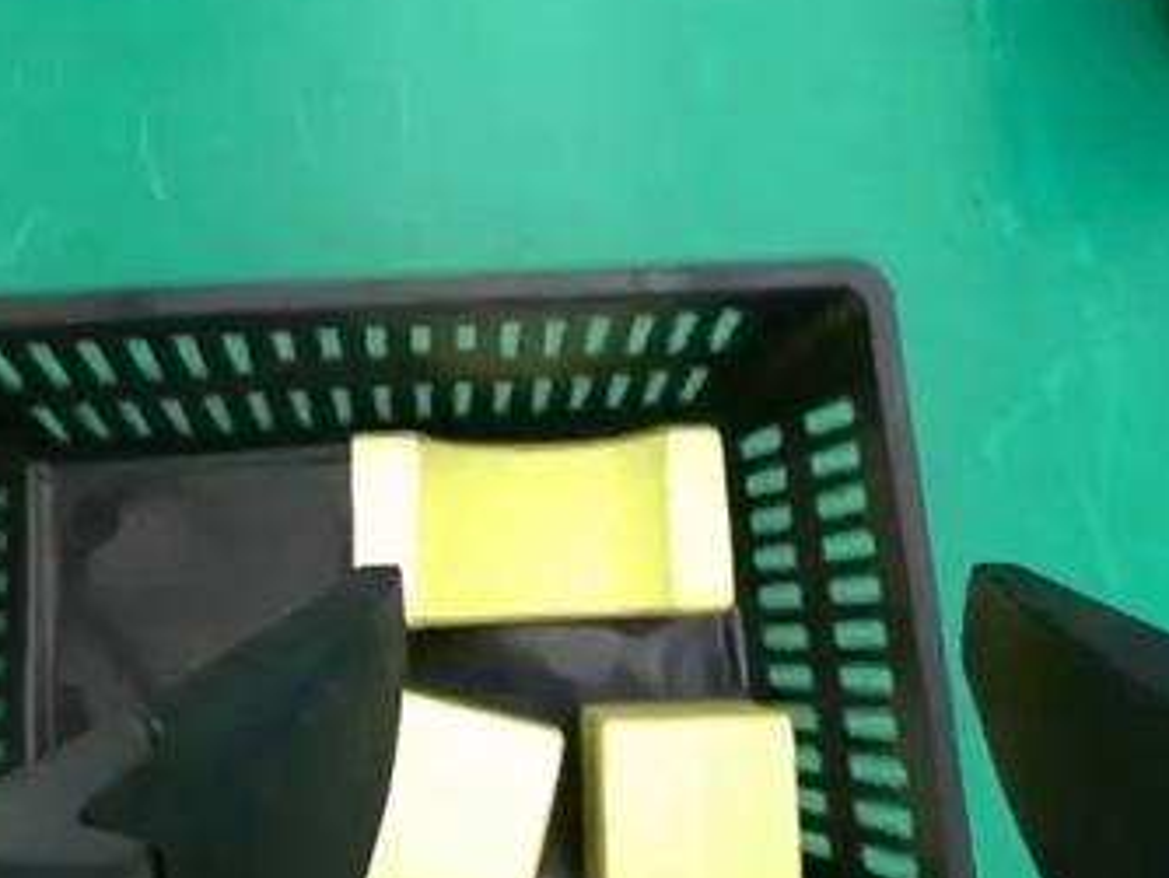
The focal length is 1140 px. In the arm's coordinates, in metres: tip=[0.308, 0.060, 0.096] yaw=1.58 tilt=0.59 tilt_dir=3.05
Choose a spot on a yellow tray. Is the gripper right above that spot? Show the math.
Yellow tray: at (551, 533)
Going straight down, the gripper lands at: (605, 640)
Offset right in the image ≈ -0.011 m
Offset up in the image ≈ 0.015 m
Image right, in the arm's axes = (cos(yaw), sin(yaw)) = (cos(1.58), sin(1.58)) = (-0.009, 1.000)
Image up, in the arm's axes = (-sin(yaw), cos(yaw)) = (-1.000, -0.009)
Move = offset right × image right + offset up × image up = -0.011 × (-0.009, 1.000) + 0.015 × (-1.000, -0.009) = (-0.015, -0.011) m
Target = tip + move = (0.308, 0.060) + (-0.015, -0.011) = (0.293, 0.049) m
Distance to move = √((-0.015)² + (-0.011)²) = 0.019 m
Lined up (within 0.02 m)? 0.019 < 0.02, so yes
